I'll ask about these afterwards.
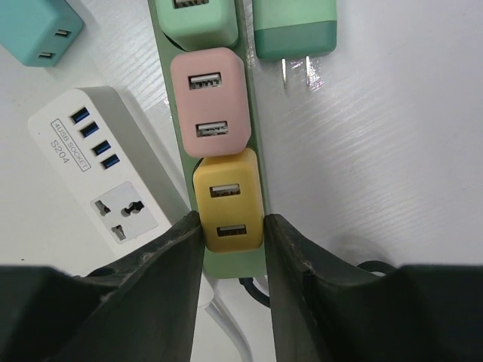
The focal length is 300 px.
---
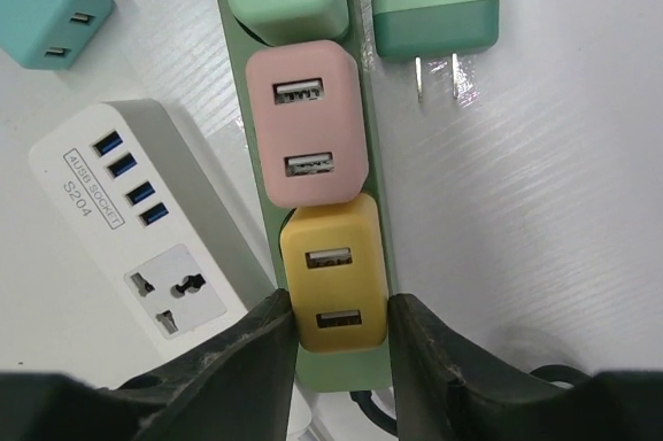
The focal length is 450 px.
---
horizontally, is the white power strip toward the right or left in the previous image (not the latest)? left
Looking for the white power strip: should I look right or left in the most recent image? left
